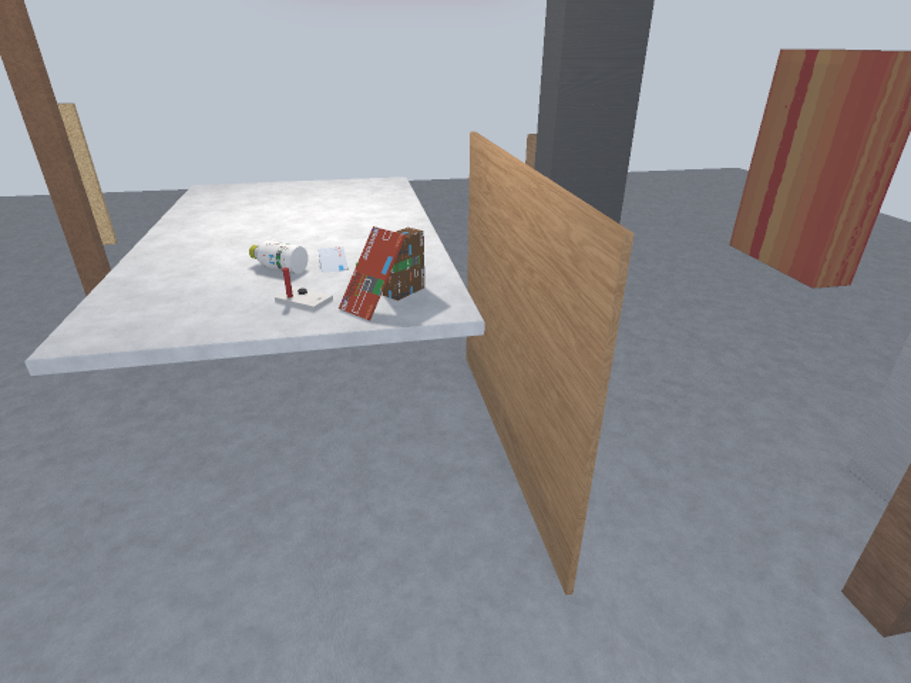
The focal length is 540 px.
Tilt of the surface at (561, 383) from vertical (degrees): 0
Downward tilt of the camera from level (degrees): 29
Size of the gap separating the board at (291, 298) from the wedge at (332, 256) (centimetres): 10.3
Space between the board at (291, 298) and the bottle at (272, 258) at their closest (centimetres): 7.5
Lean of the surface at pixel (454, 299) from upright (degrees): 90
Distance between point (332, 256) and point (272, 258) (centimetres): 12.7
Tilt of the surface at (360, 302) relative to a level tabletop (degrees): 52
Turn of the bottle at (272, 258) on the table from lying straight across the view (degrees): 24
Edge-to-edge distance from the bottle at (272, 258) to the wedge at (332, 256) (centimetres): 2.5
